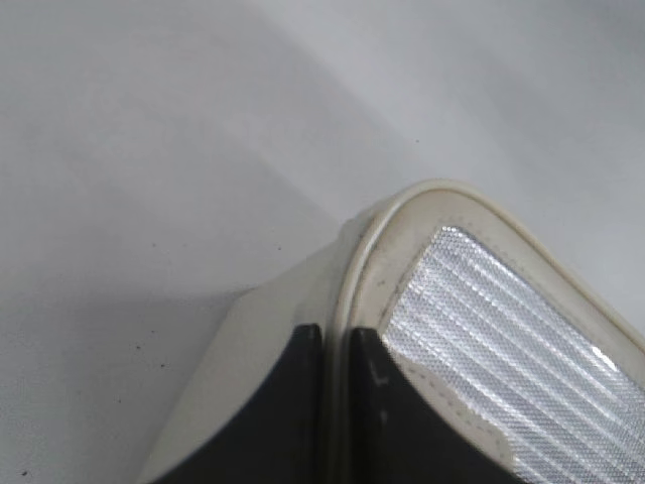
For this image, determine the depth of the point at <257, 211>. around 0.277 m
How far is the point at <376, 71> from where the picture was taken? around 0.342 m
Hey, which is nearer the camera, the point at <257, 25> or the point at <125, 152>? the point at <125, 152>
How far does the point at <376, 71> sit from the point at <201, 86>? around 0.124 m
